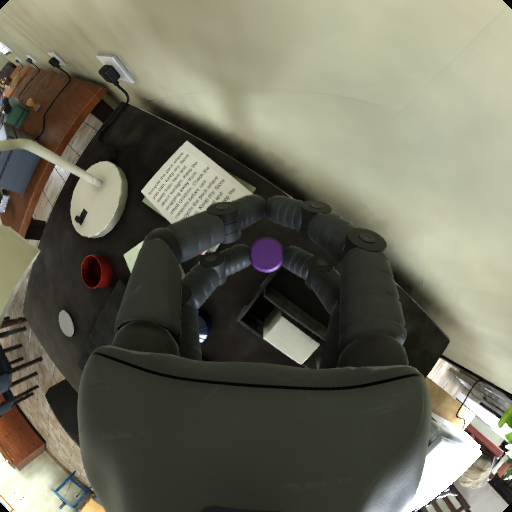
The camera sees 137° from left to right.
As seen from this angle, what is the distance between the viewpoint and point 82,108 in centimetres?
35.3

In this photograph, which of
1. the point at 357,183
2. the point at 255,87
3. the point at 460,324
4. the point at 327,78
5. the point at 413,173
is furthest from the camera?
the point at 460,324

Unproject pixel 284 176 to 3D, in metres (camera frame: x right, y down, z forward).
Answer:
(0.048, -0.133, 0.340)

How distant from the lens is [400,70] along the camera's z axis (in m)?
0.066

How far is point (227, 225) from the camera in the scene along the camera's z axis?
99 mm

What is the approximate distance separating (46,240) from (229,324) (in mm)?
491

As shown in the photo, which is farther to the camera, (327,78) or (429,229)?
(429,229)

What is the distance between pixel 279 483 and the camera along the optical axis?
16 millimetres

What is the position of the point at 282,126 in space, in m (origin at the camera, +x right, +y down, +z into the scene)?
(0.029, -0.143, 0.205)

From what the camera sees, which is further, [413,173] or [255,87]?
[255,87]

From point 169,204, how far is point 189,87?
177 millimetres

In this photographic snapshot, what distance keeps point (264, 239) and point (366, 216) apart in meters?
0.196

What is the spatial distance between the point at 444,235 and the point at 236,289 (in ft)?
0.912

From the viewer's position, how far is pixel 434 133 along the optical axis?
8.5cm

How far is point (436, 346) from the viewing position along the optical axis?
11.34 inches

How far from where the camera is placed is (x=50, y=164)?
1.210 ft

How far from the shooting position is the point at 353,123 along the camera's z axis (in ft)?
0.442

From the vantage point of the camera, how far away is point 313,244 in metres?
0.307

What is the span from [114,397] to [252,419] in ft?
0.080

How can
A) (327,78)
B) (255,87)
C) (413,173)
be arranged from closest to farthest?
(327,78) → (413,173) → (255,87)

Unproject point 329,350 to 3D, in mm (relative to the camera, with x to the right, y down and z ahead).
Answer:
(31, 40, 81)

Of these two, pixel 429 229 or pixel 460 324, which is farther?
pixel 460 324

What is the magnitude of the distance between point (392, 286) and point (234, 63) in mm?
214
